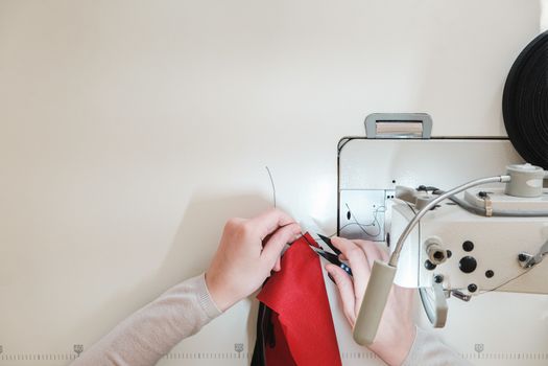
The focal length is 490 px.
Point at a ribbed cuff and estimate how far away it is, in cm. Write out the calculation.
Pixel: (206, 298)
Edges: (197, 276), (214, 317)
Size in pixels = sqrt((214 - 197)**2 + (317 - 276)**2) = 44 px
Physical size ~ 5.6 cm
Depth = focal length * physical size / size in pixels = 490 * 5.6 / 44 = 62.4 cm
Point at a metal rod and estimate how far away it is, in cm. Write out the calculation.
Pixel: (433, 204)
Edges: (388, 260), (509, 176)
Size in pixels = sqrt((509 - 388)**2 + (260 - 176)**2) = 147 px
Physical size ~ 13.7 cm
Depth = focal length * physical size / size in pixels = 490 * 13.7 / 147 = 45.7 cm
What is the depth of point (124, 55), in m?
0.667
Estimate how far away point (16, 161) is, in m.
0.691
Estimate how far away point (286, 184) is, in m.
0.681
